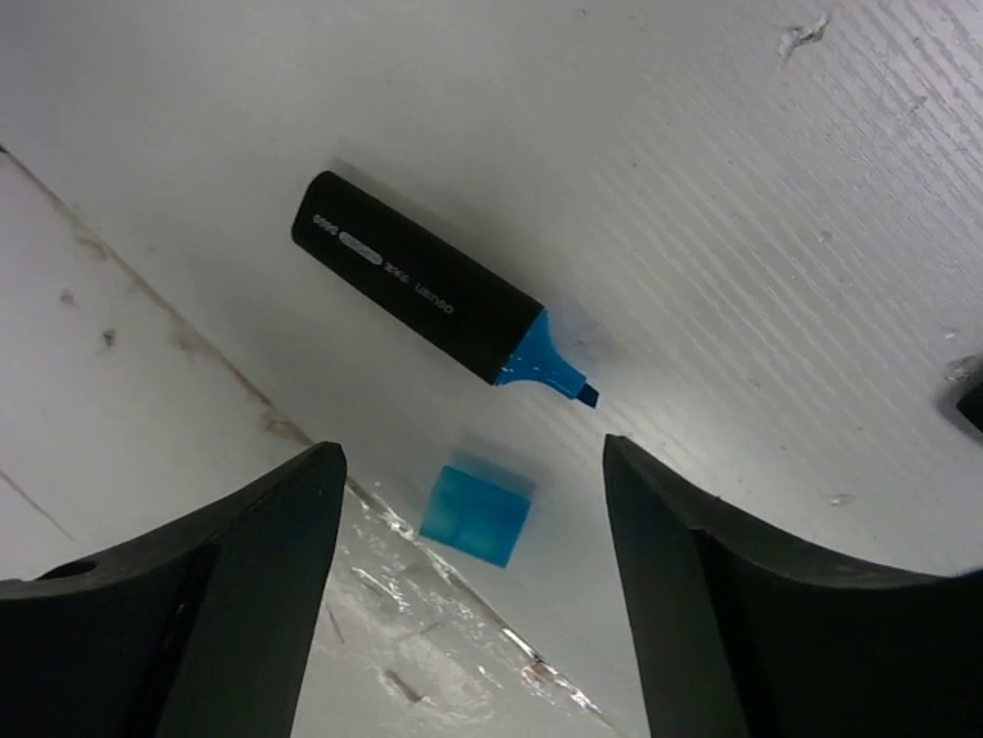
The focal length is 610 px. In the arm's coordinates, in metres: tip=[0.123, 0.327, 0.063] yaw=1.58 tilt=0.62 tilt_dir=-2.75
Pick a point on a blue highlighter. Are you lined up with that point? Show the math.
Blue highlighter: pixel (417, 300)
Spot straight below the gripper: (510, 399)
Offset right in the image ≈ -0.023 m
Offset up in the image ≈ 0.032 m
Image right, in the arm's axes = (cos(yaw), sin(yaw)) = (cos(1.58), sin(1.58)) = (-0.009, 1.000)
Image up, in the arm's axes = (-sin(yaw), cos(yaw)) = (-1.000, -0.009)
Move = offset right × image right + offset up × image up = -0.023 × (-0.009, 1.000) + 0.032 × (-1.000, -0.009) = (-0.032, -0.023) m
Goal = tip + move = (0.123, 0.327) + (-0.032, -0.023) = (0.091, 0.304) m
Distance to move = √((-0.032)² + (-0.023)²) = 0.039 m
Lined up (within 0.02 m)? 0.039 ≥ 0.02, so no
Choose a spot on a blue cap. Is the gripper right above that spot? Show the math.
Blue cap: pixel (478, 518)
Spot straight below the gripper: (510, 399)
Offset right in the image ≈ -0.009 m
Offset up in the image ≈ -0.038 m
Image right, in the arm's axes = (cos(yaw), sin(yaw)) = (cos(1.58), sin(1.58)) = (-0.009, 1.000)
Image up, in the arm's axes = (-sin(yaw), cos(yaw)) = (-1.000, -0.009)
Move = offset right × image right + offset up × image up = -0.009 × (-0.009, 1.000) + (-0.038) × (-1.000, -0.009) = (0.038, -0.009) m
Goal = tip + move = (0.123, 0.327) + (0.038, -0.009) = (0.161, 0.318) m
Distance to move = √(0.038² + (-0.009)²) = 0.039 m
Lined up (within 0.02 m)? 0.039 ≥ 0.02, so no
